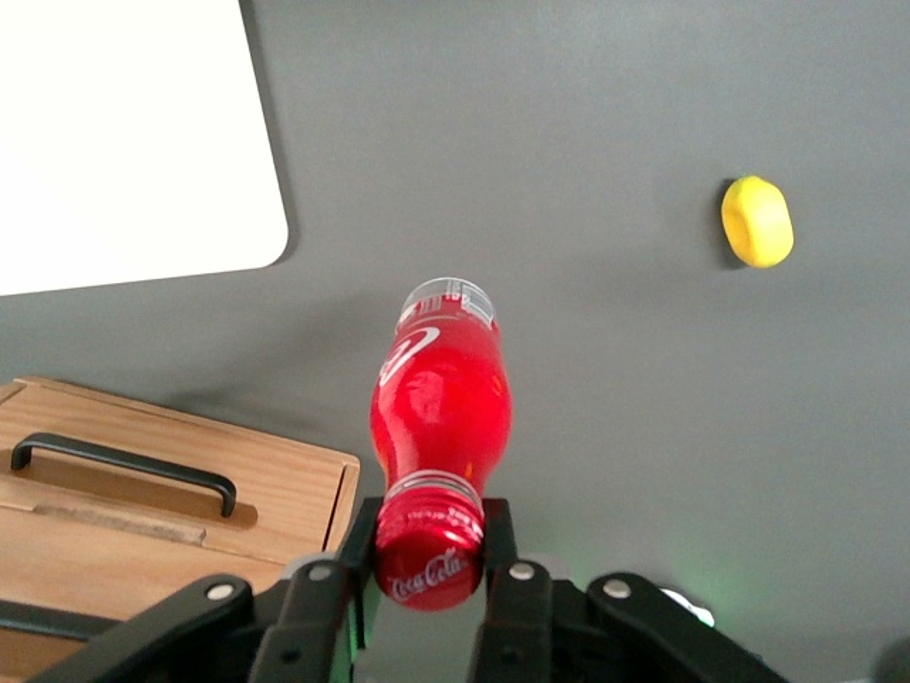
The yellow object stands 5.2 centimeters high.
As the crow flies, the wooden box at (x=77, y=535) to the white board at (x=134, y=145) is 30.9 centimeters.
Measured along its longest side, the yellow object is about 8.0 centimeters.
